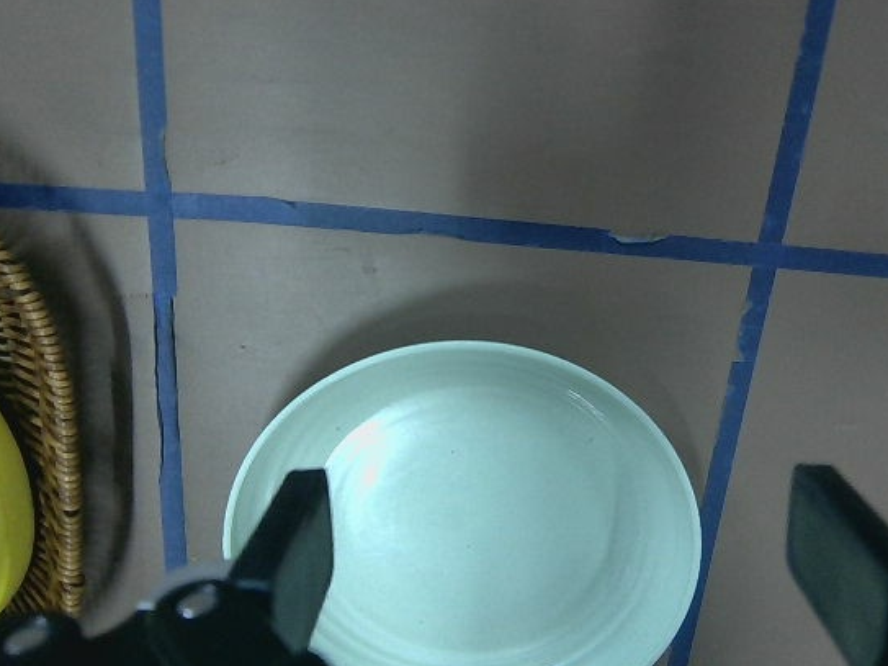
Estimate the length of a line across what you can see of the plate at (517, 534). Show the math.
Actual span ≈ 19.1 cm
Edges: (226, 519), (697, 519)
Span in the image = 697 - 226 = 471 px
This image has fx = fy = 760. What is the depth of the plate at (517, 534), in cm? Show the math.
Distance = focal length · actual span / span in the image = 760 · 19.1 / 471 = 30.8 cm
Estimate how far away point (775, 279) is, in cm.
30.5
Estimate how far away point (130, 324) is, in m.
0.307
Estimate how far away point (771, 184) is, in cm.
29.3
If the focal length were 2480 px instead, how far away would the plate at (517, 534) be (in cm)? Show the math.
Distance = focal length · actual span / span in the image = 2480 · 19.1 / 471 = 100.6 cm
